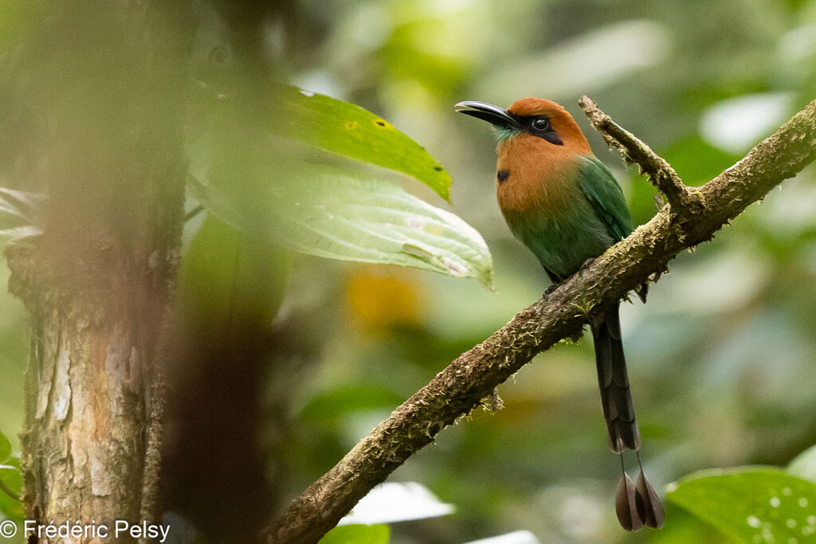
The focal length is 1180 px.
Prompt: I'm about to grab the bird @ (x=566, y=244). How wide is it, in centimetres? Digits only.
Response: 7.3

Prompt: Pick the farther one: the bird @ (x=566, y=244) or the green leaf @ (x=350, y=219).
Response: bird

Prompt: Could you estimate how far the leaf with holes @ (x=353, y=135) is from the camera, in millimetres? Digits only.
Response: 664

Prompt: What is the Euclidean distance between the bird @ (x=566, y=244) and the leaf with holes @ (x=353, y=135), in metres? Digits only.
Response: 0.279

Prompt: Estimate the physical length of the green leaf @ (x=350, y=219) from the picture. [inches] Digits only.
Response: 6.5

